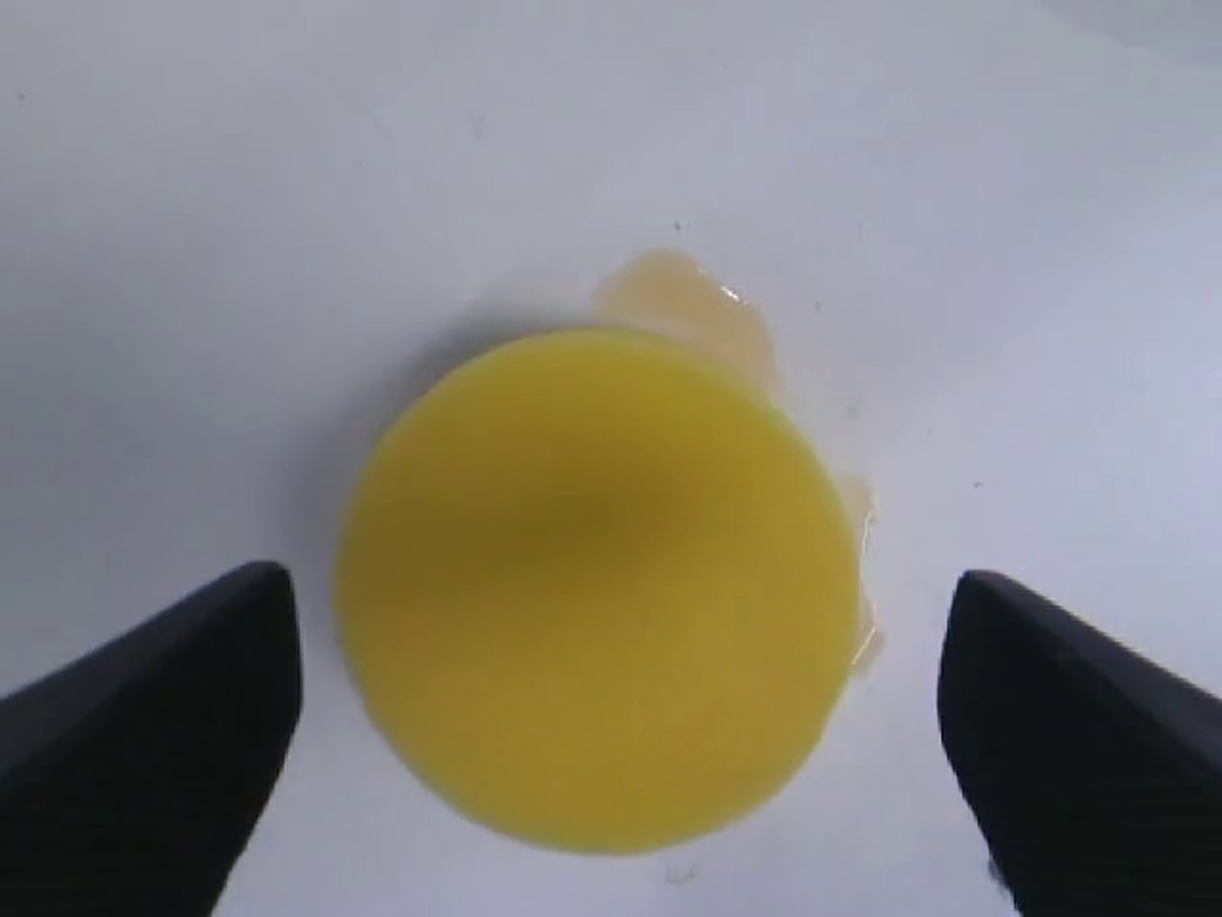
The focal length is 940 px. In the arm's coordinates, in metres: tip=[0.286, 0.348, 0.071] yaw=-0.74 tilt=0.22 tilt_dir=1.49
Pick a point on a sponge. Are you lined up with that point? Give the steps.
Sponge: at (600, 581)
Spot straight below the gripper: (652, 552)
Gap right in the image ≈ -0.009 m
Gap up in the image ≈ -0.006 m
Image right, in the arm's axes = (cos(yaw), sin(yaw)) = (cos(-0.74), sin(-0.74)) = (0.738, -0.674)
Image up, in the arm's axes = (-sin(yaw), cos(yaw)) = (0.674, 0.738)
Move = gap right · image right + gap up · image up = -0.009 · (0.738, -0.674) + (-0.006) · (0.674, 0.738) = (-0.011, 0.002) m
Target = tip + move = (0.286, 0.348) + (-0.011, 0.002) = (0.275, 0.350) m
Distance to move = √((-0.011)² + 0.002²) = 0.011 m
Lined up (within 0.02 m)? 0.011 < 0.02, so yes
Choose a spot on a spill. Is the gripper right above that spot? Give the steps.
Spill: at (686, 308)
Spot straight below the gripper: (652, 552)
Gap right in the image ≈ 0.003 m
Gap up in the image ≈ 0.043 m
Image right, in the arm's axes = (cos(yaw), sin(yaw)) = (cos(-0.74), sin(-0.74)) = (0.738, -0.674)
Image up, in the arm's axes = (-sin(yaw), cos(yaw)) = (0.674, 0.738)
Move = gap right · image right + gap up · image up = 0.003 · (0.738, -0.674) + 0.043 · (0.674, 0.738) = (0.031, 0.030) m
Target = tip + move = (0.286, 0.348) + (0.031, 0.030) = (0.317, 0.378) m
Distance to move = √(0.031² + 0.030²) = 0.043 m
Lined up (within 0.02 m)? 0.043 ≥ 0.02, so no
